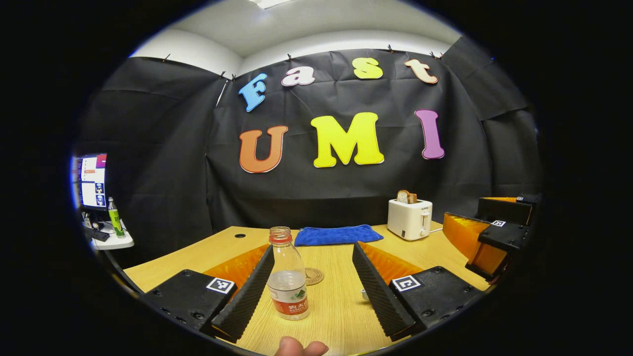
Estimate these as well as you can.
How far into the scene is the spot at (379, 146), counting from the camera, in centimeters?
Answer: I'd say 65.8 cm.
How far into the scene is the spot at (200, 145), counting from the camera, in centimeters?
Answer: I'd say 75.9 cm.
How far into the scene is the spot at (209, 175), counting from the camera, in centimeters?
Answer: I'd say 78.6 cm.
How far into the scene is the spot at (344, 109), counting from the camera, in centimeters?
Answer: I'd say 71.4 cm.
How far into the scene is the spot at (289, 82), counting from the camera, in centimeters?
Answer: I'd say 83.3 cm.
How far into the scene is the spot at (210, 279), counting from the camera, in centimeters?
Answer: I'd say 6.2 cm.
